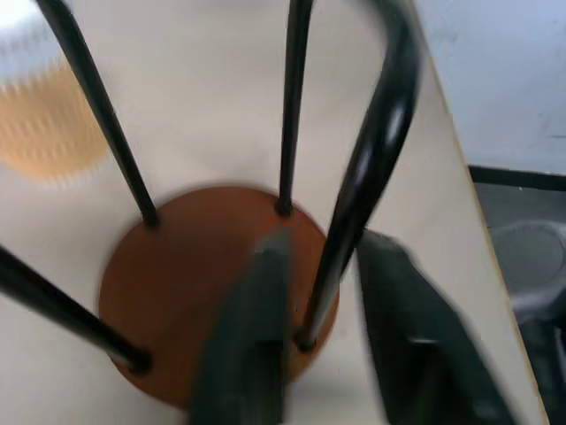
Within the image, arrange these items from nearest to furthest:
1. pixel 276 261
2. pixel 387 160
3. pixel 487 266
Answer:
pixel 387 160, pixel 276 261, pixel 487 266

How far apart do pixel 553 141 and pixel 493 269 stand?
856mm

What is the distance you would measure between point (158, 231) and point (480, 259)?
165 mm

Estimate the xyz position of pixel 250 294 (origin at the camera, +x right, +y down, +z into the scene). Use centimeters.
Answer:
(-0.6, 1.6, 6.8)

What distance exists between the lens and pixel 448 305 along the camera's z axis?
67 mm

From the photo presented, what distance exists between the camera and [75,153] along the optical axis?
0.180m

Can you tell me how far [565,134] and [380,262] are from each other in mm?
981

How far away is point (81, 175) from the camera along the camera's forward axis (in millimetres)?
199

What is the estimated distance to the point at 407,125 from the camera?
5.4cm

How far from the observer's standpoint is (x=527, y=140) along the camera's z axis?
2.708ft

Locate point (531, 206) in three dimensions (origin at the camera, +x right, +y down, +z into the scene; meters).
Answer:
(0.633, -0.018, 0.881)

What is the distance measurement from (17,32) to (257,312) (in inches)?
5.62

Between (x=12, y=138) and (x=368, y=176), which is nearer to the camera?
(x=368, y=176)

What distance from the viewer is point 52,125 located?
0.159 meters

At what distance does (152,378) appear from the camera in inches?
5.31

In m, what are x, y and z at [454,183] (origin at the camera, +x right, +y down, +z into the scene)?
(0.102, -0.018, 0.208)

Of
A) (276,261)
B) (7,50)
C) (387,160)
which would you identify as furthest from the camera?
(7,50)

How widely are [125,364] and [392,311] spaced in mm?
106

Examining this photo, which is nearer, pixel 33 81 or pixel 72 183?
pixel 33 81

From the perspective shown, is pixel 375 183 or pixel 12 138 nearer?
pixel 375 183

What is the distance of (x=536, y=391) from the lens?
14.9cm

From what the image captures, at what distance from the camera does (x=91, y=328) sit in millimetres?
94

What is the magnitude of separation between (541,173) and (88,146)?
1056mm
